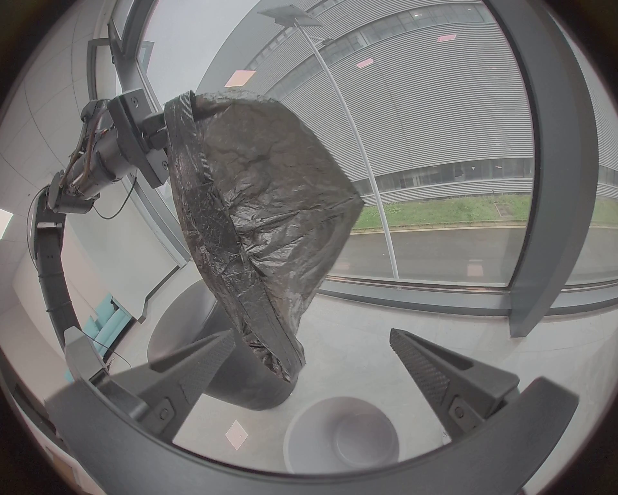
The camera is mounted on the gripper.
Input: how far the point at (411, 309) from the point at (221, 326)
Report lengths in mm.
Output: ~620 millimeters
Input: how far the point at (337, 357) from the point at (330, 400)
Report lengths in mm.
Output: ~151 millimeters
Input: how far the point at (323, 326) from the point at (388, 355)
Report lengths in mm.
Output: ~289 millimeters
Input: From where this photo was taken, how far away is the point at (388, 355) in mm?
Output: That's 456 millimeters.
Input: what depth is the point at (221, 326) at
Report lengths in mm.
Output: Depth: 304 millimeters.
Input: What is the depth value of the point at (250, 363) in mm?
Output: 359 millimeters.
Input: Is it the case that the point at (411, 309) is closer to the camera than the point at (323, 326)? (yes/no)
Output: Yes.
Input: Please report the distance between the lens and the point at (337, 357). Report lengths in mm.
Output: I'd say 525 millimeters.
